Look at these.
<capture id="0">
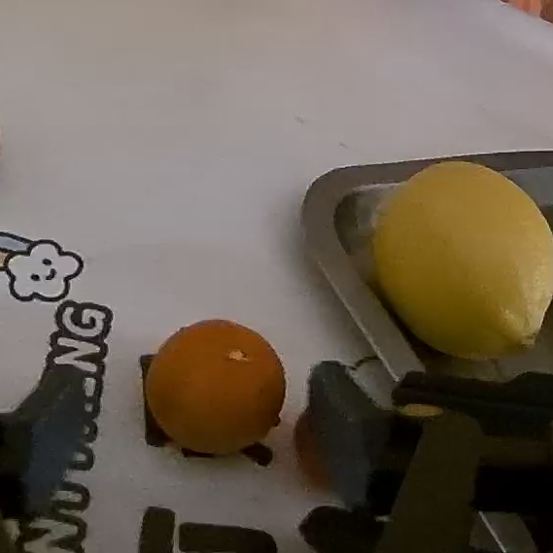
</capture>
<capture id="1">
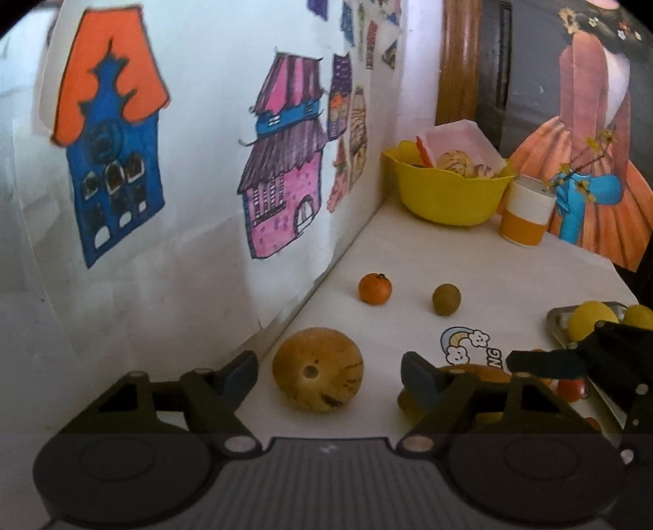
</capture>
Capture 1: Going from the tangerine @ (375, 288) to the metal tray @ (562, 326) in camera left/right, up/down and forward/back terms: 19.1 centimetres to the right, 3.8 centimetres down and 2.5 centimetres back.
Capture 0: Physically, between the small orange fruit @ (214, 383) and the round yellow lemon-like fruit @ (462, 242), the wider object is the round yellow lemon-like fruit.
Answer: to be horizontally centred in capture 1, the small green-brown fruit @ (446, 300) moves left.
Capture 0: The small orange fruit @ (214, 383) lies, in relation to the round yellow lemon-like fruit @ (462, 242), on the left side of it in the image.
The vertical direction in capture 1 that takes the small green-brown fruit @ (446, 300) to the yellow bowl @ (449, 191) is up.
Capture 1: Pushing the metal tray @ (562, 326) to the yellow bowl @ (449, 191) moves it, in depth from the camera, farther
